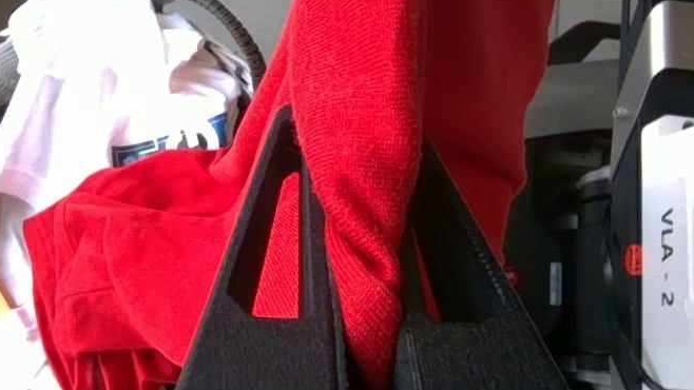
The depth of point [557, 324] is 693 mm.
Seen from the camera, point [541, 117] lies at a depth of 726 mm.
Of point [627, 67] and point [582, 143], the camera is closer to point [627, 67].
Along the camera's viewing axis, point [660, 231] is 465 mm out.
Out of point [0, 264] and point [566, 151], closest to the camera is point [0, 264].
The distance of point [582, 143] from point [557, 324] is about 186 mm.
